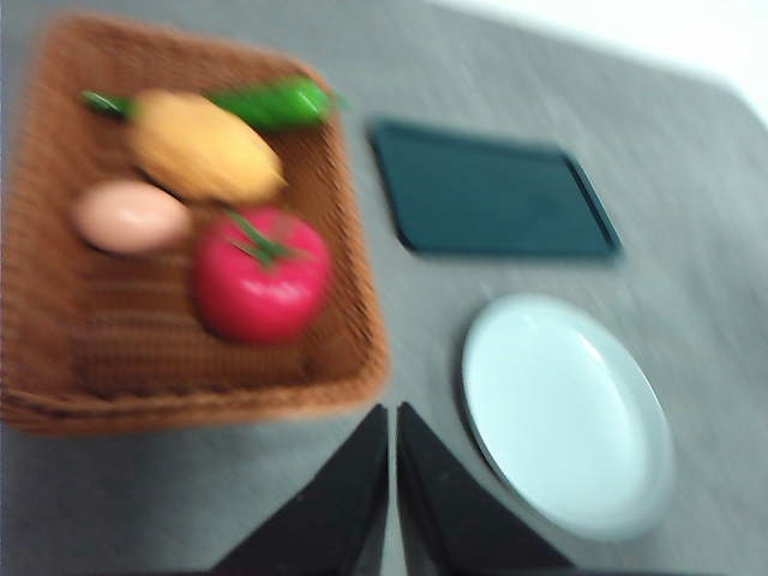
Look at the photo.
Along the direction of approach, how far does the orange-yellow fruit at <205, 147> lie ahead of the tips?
Around 24.7 cm to go.
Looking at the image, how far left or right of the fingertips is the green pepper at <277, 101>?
Looks like 8.4 cm to the left.
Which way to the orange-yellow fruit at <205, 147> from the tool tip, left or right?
Left.
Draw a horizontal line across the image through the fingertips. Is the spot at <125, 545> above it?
No.
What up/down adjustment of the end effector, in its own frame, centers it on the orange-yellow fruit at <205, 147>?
It's 3.4 cm up in the gripper's frame.
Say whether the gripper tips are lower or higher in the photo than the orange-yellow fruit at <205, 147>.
The gripper tips are lower in the photo.
